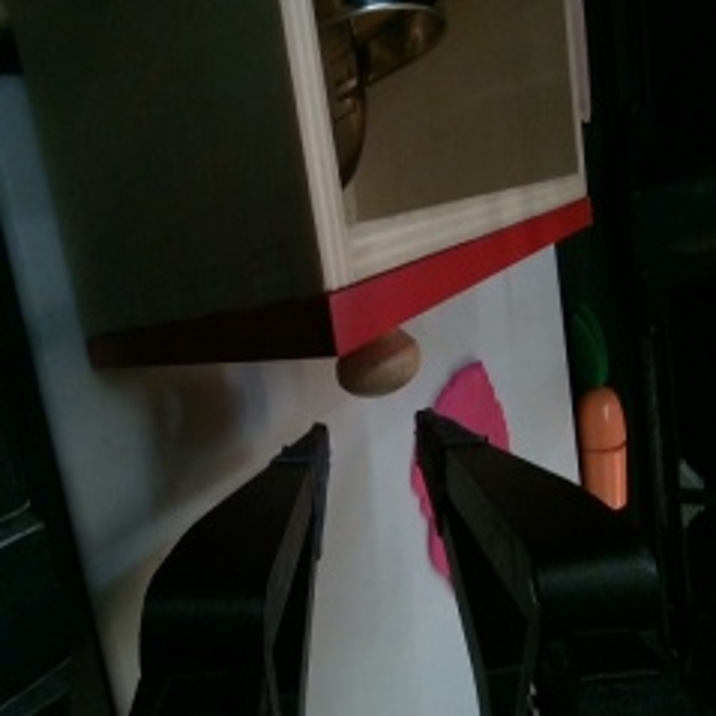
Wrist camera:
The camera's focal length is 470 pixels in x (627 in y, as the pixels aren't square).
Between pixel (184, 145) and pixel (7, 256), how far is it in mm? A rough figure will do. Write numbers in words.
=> sixty-one millimetres
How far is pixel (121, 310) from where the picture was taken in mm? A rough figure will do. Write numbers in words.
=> one hundred eight millimetres
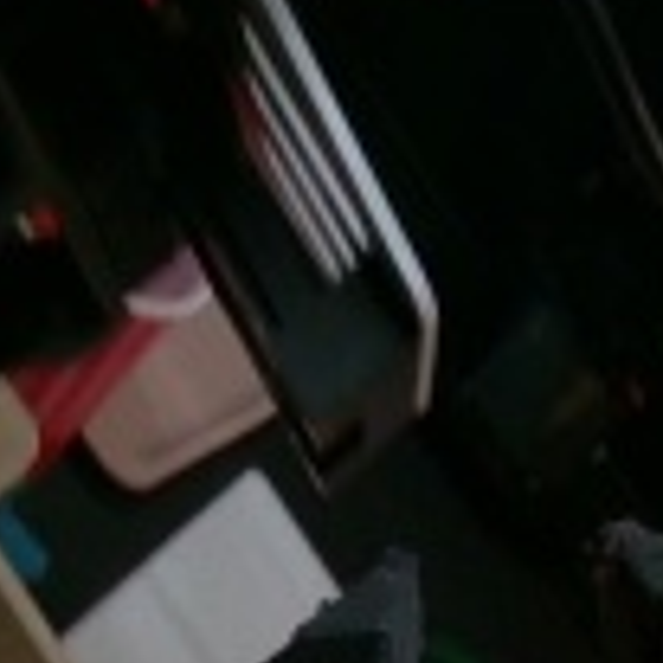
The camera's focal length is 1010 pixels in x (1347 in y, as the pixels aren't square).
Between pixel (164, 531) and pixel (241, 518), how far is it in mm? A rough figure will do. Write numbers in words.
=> forty millimetres
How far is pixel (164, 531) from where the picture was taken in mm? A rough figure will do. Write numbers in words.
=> three hundred eighty-one millimetres
